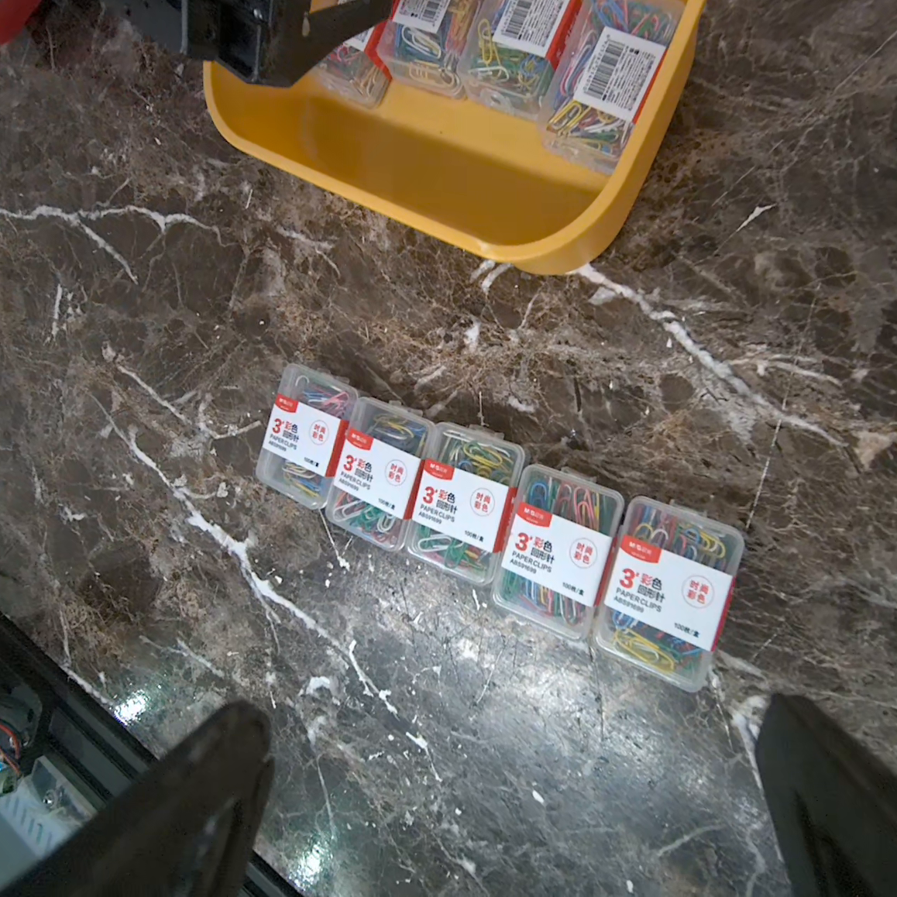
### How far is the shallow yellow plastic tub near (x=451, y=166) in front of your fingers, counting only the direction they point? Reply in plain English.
The along-axis distance from the fingertips to the shallow yellow plastic tub near (x=451, y=166) works out to 264 mm.

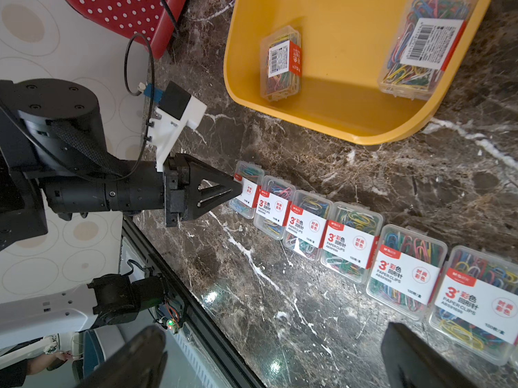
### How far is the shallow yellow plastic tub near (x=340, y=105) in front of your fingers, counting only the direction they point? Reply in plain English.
The along-axis distance from the fingertips to the shallow yellow plastic tub near (x=340, y=105) works out to 214 mm.

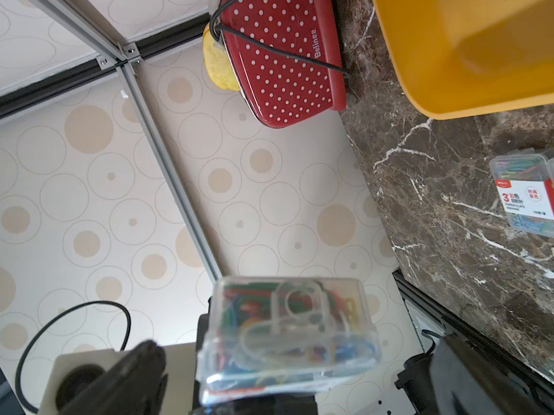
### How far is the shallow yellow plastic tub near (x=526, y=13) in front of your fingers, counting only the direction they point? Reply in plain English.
The along-axis distance from the fingertips to the shallow yellow plastic tub near (x=526, y=13) works out to 186 mm.

